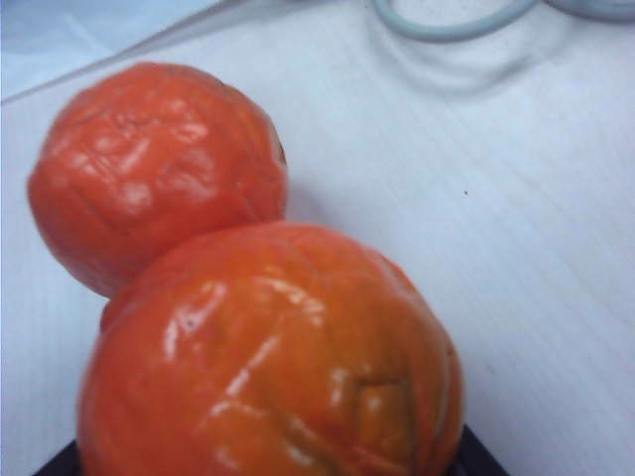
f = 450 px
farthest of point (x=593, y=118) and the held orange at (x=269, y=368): Point (x=593, y=118).
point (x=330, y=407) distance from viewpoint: 6.8 cm.
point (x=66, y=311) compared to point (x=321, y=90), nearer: Point (x=66, y=311).
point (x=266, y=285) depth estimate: 7.5 cm.
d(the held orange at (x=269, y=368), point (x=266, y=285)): 1.4 cm.
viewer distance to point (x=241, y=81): 21.0 cm.
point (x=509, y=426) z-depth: 14.0 cm.
